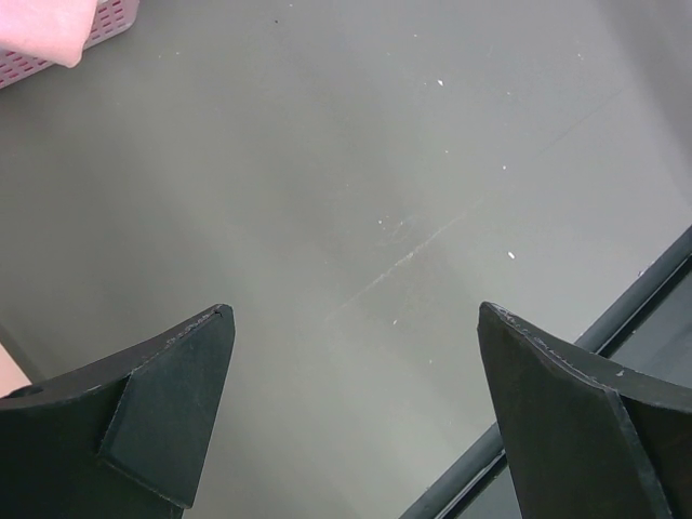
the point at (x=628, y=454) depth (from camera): 0.066 m.
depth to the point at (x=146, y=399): 0.089 m.
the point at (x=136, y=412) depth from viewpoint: 0.085 m.
